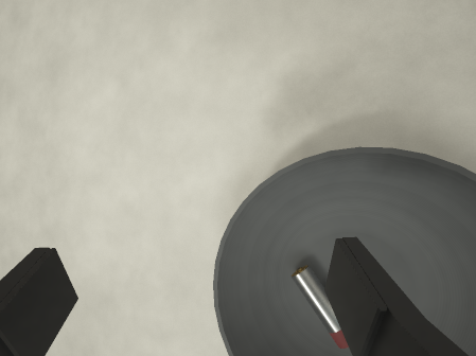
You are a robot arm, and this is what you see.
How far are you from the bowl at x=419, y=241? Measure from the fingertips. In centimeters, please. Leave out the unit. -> 14.2
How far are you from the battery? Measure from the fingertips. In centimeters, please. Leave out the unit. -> 11.1
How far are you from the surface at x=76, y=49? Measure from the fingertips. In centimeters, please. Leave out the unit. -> 30.4
